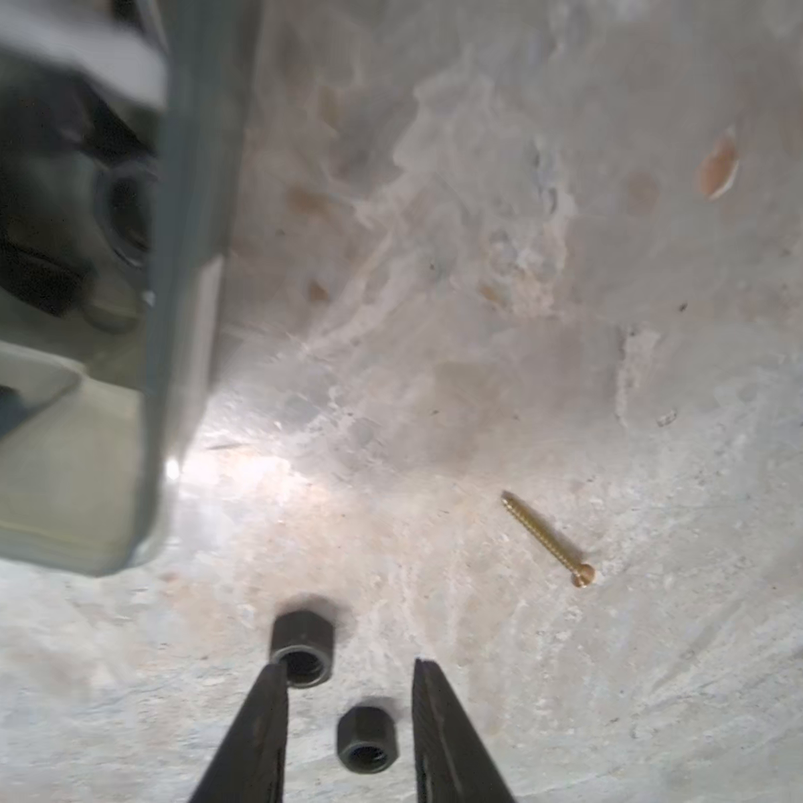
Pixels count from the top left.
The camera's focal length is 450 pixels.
### Suppose a light puff of air blows the black hex nut located at (365, 731) slightly toward the camera's right. Do the black hex nut located at (365, 731) and the brass screw located at (583, 573) end up further apart or closer together?
Closer together.

### Sideways bump of the brass screw located at (583, 573) with the gripper: trailing edge is left or right, camera view?
Left.

